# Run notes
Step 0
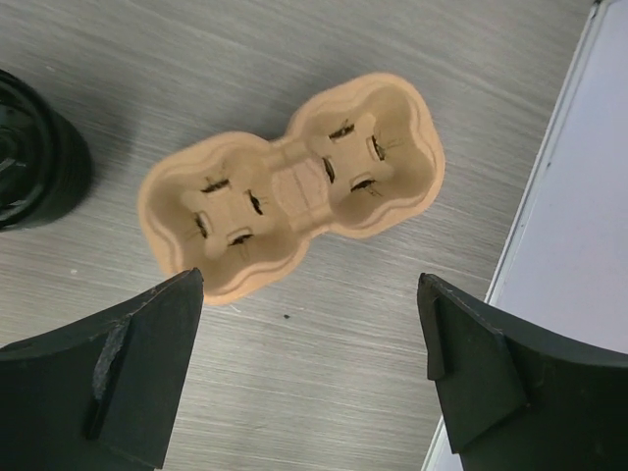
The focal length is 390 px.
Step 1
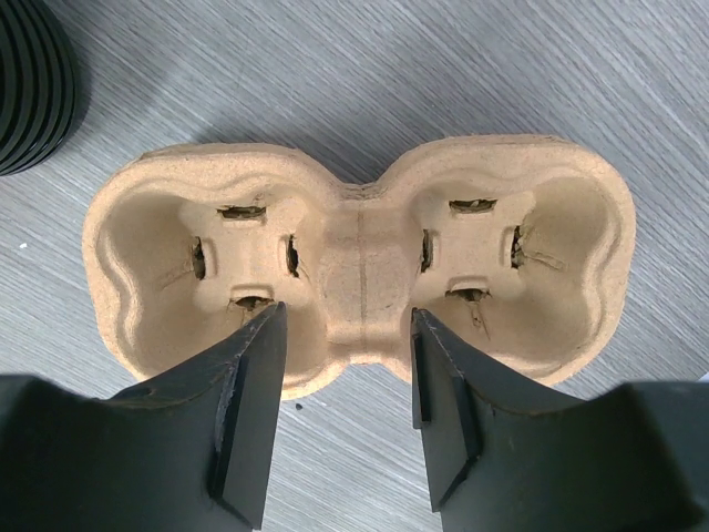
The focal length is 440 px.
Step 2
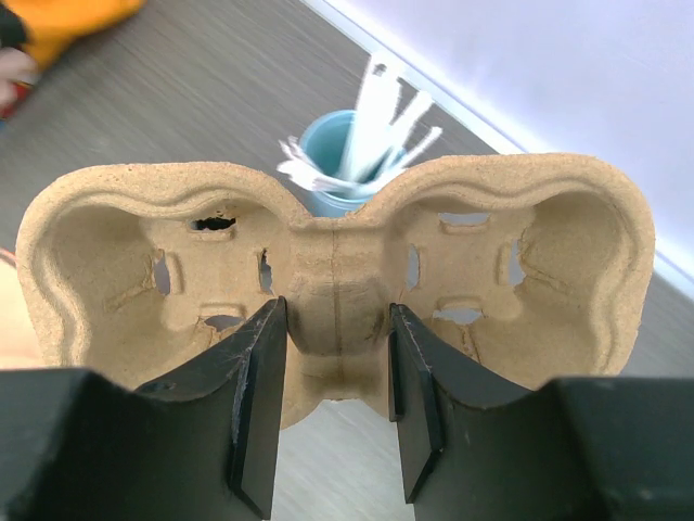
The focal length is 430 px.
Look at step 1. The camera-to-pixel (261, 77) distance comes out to 205 millimeters.
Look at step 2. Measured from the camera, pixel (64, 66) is 625 millimeters away.
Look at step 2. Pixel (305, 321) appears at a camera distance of 145 millimeters.
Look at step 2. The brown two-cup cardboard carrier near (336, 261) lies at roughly 138 millimeters from the camera.
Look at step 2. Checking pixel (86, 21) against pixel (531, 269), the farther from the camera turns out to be pixel (86, 21).
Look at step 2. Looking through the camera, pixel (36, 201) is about 128 millimeters away.
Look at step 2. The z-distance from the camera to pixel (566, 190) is 133 millimeters.
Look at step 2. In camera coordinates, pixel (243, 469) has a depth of 76 millimeters.
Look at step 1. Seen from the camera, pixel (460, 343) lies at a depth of 107 millimeters.
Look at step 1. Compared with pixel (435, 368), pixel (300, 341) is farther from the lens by 95 millimeters.
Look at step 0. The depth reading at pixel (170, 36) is 292 millimeters.
